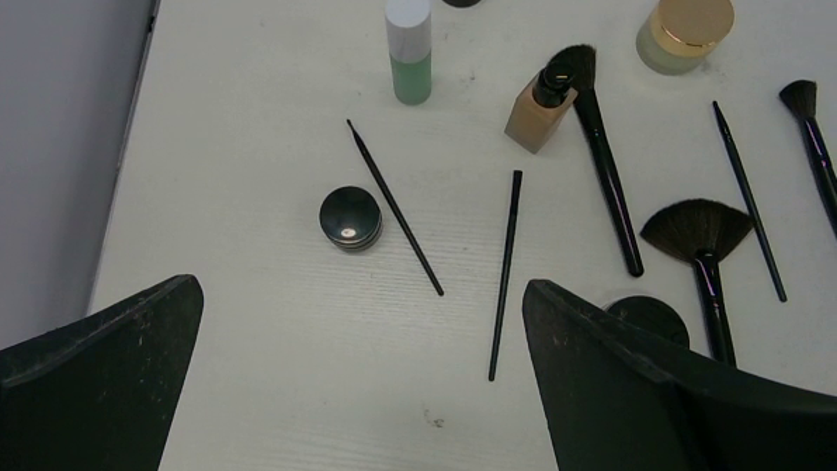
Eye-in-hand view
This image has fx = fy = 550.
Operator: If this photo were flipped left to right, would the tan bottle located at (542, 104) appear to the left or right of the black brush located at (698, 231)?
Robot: right
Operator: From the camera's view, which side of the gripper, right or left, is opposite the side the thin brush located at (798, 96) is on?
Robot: left
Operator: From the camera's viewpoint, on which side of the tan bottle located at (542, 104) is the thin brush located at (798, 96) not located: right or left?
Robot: left
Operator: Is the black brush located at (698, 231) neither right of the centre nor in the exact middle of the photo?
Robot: no
